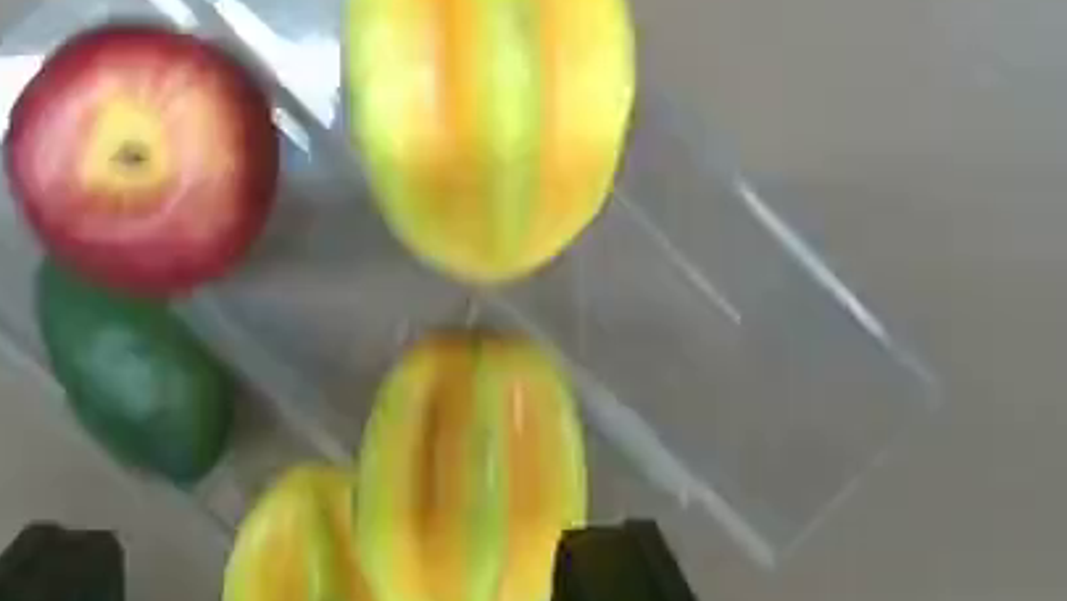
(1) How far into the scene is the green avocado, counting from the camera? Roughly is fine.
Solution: About 0.36 meters.
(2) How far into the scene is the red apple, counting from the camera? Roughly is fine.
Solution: About 0.28 meters.
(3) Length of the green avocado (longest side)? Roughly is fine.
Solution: About 0.09 meters.
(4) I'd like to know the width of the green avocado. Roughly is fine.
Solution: About 0.05 meters.
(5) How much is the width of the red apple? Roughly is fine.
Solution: About 0.07 meters.
